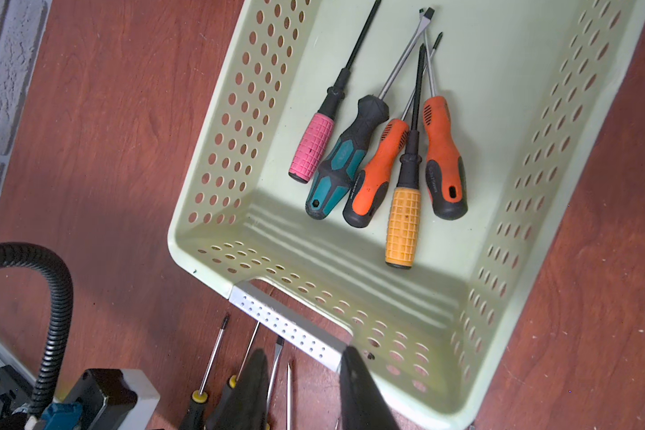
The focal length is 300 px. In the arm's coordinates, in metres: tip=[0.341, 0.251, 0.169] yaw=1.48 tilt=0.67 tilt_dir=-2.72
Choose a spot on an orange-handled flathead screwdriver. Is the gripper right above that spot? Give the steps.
Orange-handled flathead screwdriver: at (444, 163)
Spot straight below the gripper: (381, 286)
Offset right in the image ≈ 0.048 m
Offset up in the image ≈ 0.085 m
Image right, in the arm's axes = (cos(yaw), sin(yaw)) = (cos(1.48), sin(1.48)) = (0.091, 0.996)
Image up, in the arm's axes = (-sin(yaw), cos(yaw)) = (-0.996, 0.091)
Move = offset right × image right + offset up × image up = 0.048 × (0.091, 0.996) + 0.085 × (-0.996, 0.091) = (-0.080, 0.056) m
Goal = tip + move = (0.341, 0.251) + (-0.080, 0.056) = (0.261, 0.307) m
Distance to move = √((-0.080)² + 0.056²) = 0.098 m
Lined up (within 0.02 m)? 0.098 ≥ 0.02, so no
